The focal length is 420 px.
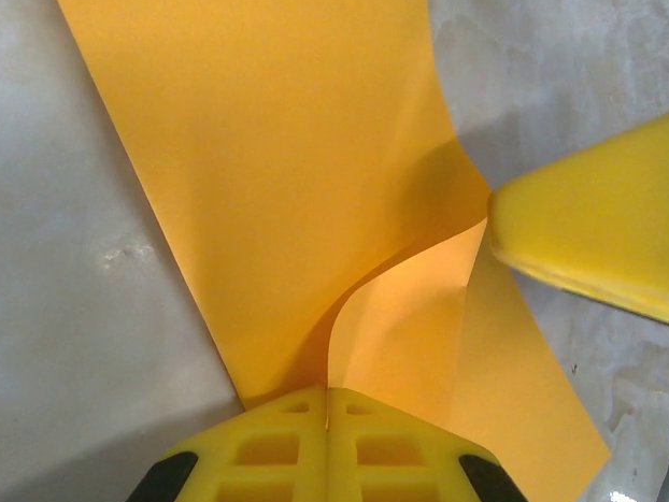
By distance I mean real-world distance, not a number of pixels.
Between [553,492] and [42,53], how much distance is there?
20.4cm

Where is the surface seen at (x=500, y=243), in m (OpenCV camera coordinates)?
(0.035, -0.002, 0.090)

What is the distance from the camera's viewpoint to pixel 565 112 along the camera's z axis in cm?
18.8

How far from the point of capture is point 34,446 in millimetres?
64

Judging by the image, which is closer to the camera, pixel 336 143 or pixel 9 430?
pixel 9 430

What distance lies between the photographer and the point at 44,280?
6.6 cm

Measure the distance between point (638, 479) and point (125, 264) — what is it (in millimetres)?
266

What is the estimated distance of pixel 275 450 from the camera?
0.072 meters

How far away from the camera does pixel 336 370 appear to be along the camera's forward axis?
0.323 ft

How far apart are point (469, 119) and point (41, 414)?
0.138 meters

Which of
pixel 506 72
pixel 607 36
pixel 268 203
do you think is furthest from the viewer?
pixel 607 36

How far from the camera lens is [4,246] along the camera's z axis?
0.063 meters

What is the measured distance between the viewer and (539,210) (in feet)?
0.276

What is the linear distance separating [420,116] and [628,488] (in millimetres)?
214

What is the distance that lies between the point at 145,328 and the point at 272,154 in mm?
44

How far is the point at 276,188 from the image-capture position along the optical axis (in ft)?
0.303

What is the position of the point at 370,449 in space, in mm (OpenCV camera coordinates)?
(6, 34, 72)

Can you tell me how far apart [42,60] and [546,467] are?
0.632ft

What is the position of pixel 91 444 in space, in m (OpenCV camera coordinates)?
(-0.041, 0.032, 0.069)

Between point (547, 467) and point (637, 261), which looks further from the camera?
point (547, 467)

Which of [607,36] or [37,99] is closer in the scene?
[37,99]

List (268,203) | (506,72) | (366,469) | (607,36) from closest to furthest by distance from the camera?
(366,469)
(268,203)
(506,72)
(607,36)

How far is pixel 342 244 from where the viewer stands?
4.06 inches
